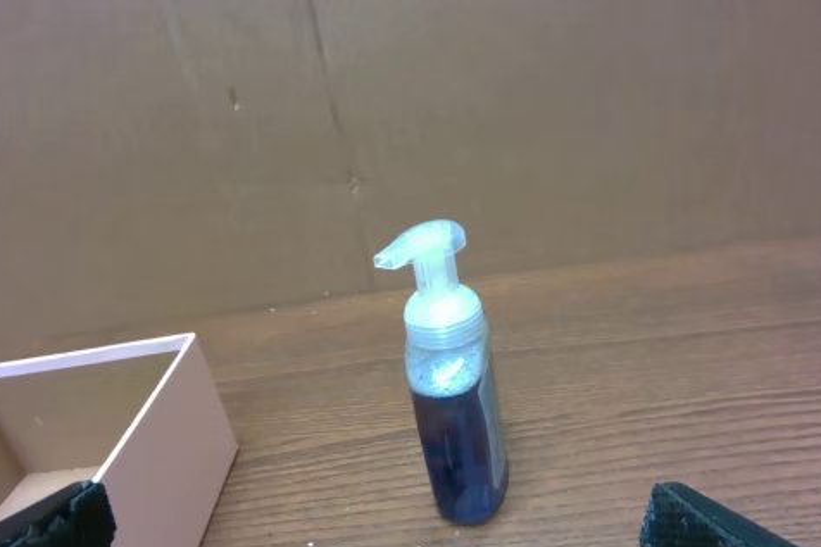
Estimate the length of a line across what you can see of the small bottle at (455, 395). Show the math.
Real size ≈ 16.9 cm
Endpoints: (414, 227), (486, 518)
Size in the image = √((486 − 414)² + (518 − 227)²) = 300 px
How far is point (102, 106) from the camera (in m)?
0.583
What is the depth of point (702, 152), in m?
0.527
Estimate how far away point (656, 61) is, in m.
0.498
